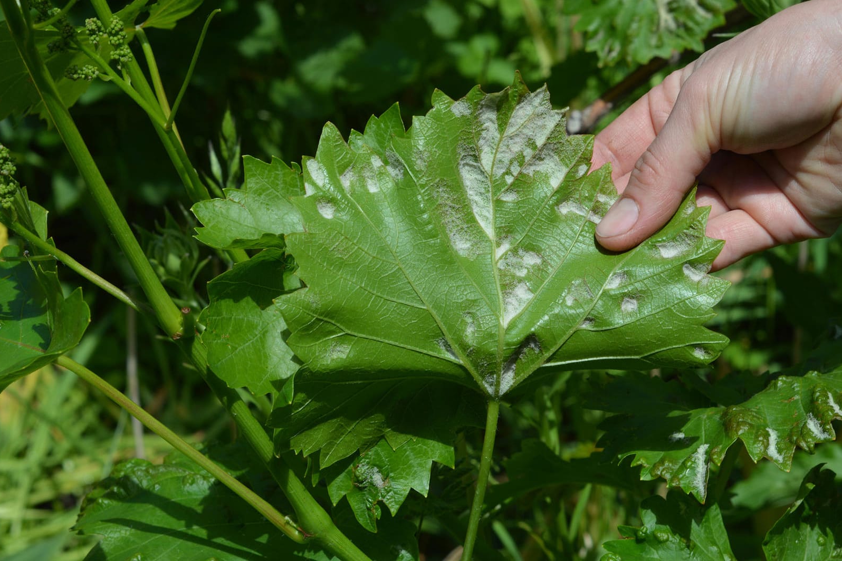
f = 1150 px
required jaw opening for the leaf petiole at (185, 448) = 0.004 m.
max dimension of the diseased leaf tissue at (470, 252) = 0.196 m.
viewer distance to the diseased leaf tissue at (470, 252) = 0.425 m.
the leaf petiole at (185, 448) length estimate = 0.108 m.
